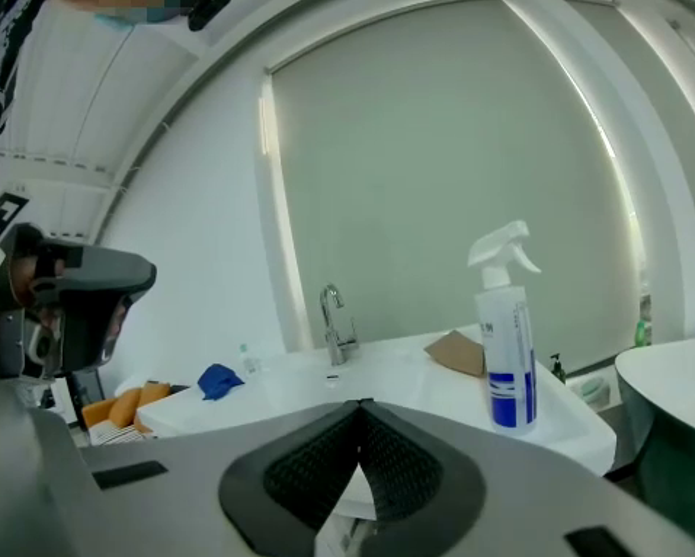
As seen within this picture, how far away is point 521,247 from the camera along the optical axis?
0.611ft

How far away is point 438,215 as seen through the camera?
79.2 centimetres

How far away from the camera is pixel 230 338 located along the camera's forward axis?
3.217 feet

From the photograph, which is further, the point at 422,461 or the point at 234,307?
the point at 234,307

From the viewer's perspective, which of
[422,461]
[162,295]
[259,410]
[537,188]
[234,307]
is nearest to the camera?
[422,461]

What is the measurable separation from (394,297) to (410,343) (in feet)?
0.86

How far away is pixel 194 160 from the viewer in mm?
1174

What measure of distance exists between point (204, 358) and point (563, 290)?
69.65 inches

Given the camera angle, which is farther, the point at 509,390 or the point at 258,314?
the point at 258,314

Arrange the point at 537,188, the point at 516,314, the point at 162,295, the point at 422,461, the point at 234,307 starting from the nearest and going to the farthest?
the point at 422,461 < the point at 516,314 < the point at 537,188 < the point at 234,307 < the point at 162,295

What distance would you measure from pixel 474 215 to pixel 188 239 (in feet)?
4.88

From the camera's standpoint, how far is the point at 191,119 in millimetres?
1254

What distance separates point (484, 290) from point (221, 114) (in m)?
1.65

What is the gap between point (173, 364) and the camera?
49.69 inches

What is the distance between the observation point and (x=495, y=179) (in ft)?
2.33

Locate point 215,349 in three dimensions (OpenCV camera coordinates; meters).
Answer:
(-0.707, 0.369, 1.036)

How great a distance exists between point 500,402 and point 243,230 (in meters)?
1.06

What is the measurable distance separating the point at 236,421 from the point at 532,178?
1245 millimetres

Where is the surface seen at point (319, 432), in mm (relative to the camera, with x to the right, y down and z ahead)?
(-12, 61, 75)

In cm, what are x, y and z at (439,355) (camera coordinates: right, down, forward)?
(23.6, 19.6, 50.5)

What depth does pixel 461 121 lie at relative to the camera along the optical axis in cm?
74.9

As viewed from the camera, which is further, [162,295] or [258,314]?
[162,295]

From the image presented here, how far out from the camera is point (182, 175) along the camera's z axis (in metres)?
1.23
